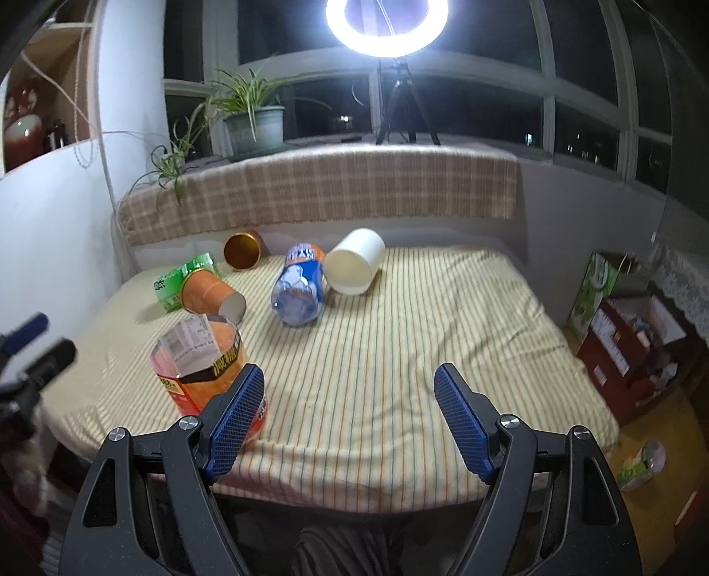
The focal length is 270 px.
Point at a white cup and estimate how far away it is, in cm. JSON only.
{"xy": [350, 266], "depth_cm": 36.6}
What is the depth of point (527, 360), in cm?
25.1
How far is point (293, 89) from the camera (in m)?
0.95
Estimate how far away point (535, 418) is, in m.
0.19
